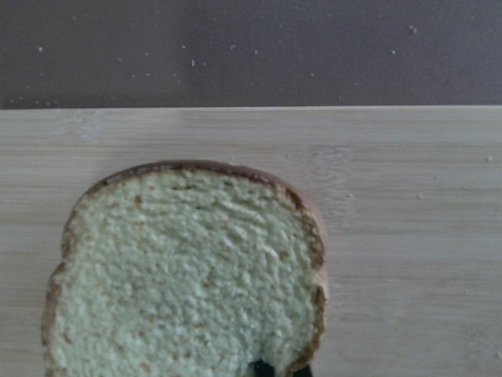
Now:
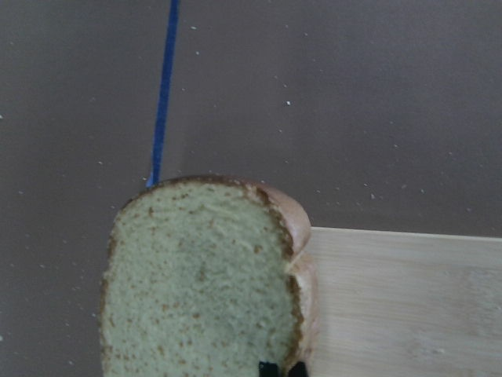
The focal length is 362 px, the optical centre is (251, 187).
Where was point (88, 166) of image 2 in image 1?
out of view
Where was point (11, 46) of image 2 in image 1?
out of view
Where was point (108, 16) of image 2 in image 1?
out of view
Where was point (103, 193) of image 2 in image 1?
out of view
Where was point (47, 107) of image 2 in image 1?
out of view
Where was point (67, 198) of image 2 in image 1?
out of view
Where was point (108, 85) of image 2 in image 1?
out of view
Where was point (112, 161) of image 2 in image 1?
out of view
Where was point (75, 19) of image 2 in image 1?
out of view
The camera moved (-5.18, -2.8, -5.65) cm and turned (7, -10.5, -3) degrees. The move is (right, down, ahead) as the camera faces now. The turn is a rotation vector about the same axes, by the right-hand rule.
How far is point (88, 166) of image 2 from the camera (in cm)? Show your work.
In image 1: out of view, so can't triangulate
Depth ≈ 29.5 cm
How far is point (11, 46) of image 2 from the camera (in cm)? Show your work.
In image 1: out of view, so can't triangulate
Depth ≈ 32.7 cm
